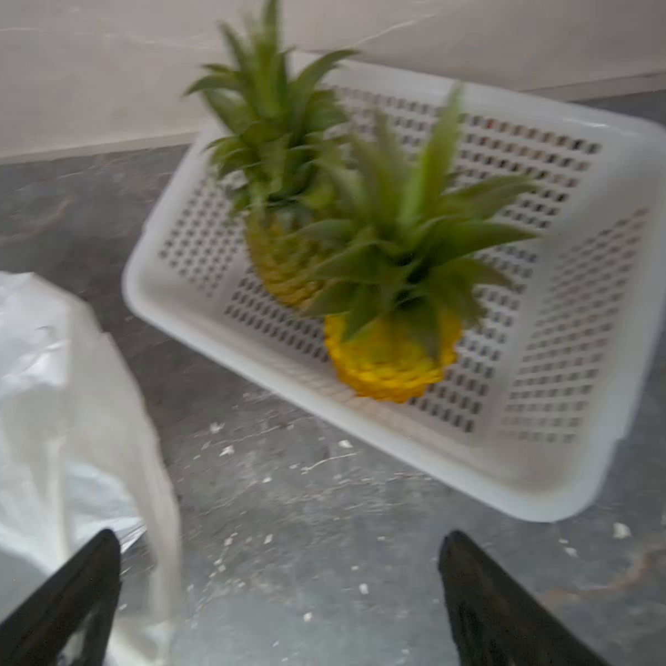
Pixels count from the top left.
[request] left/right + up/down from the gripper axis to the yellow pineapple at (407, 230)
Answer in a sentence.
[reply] The in-plane displacement from the gripper axis to the yellow pineapple at (407, 230) amounts to 5.6 centimeters right and 5.0 centimeters up.
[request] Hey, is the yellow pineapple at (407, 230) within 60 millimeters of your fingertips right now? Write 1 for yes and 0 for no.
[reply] 0
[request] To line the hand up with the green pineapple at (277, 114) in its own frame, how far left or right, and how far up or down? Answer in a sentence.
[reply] To line the gripper up with the green pineapple at (277, 114) in its own frame, it should move 0.7 centimeters left and 9.7 centimeters up.
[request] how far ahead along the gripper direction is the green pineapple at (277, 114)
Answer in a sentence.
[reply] For the fingertips to be even with the green pineapple at (277, 114), the arm must advance 17.2 centimeters.
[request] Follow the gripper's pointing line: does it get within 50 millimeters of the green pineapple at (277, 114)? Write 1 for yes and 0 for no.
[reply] 0
